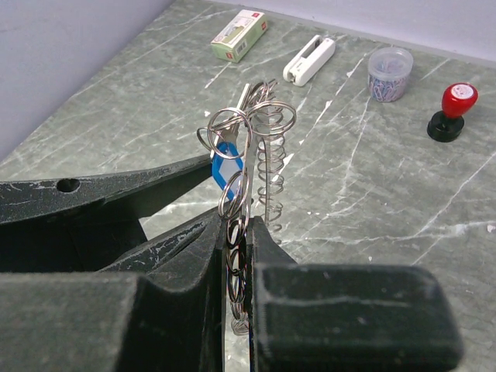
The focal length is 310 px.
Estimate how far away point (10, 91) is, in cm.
58.1
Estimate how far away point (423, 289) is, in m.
0.032
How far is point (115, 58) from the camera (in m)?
0.685
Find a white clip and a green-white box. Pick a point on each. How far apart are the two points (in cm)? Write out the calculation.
White clip: at (307, 62), depth ≈ 50.5 cm
Green-white box: at (240, 35), depth ≈ 56.7 cm
Gap across the image ≈ 13.7 cm
Depth gap = 56.7 - 50.5 = 6.2 cm
Straight-line distance = √(gap across the image² + depth gap²) = √(13.7² + 6.2²) = 15.0 cm
